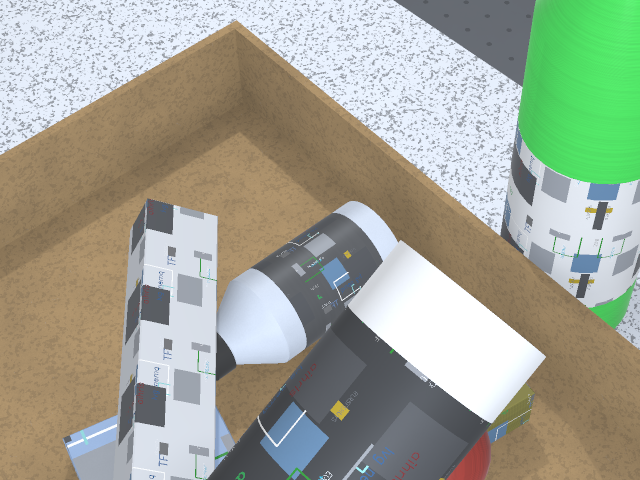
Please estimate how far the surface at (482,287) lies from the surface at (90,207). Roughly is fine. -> My estimate is 278 millimeters.
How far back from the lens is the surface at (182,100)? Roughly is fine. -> Somewhere near 853 millimeters.
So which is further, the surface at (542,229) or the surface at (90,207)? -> The surface at (90,207) is further.
